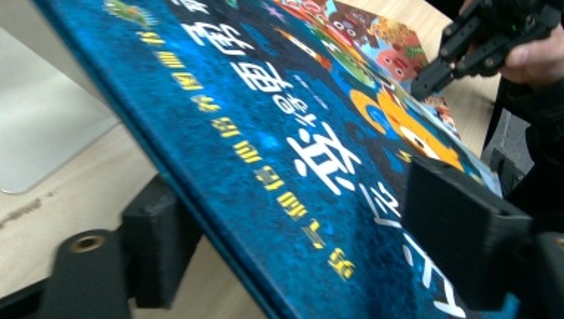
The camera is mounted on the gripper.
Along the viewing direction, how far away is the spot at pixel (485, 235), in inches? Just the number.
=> 2.8
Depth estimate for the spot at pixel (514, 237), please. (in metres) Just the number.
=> 0.069
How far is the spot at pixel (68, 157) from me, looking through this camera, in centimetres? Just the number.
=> 21.0
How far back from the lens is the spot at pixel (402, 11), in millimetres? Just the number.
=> 493
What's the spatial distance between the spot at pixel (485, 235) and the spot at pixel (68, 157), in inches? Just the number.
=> 9.2
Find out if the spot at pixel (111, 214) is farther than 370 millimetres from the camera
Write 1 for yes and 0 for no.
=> 0
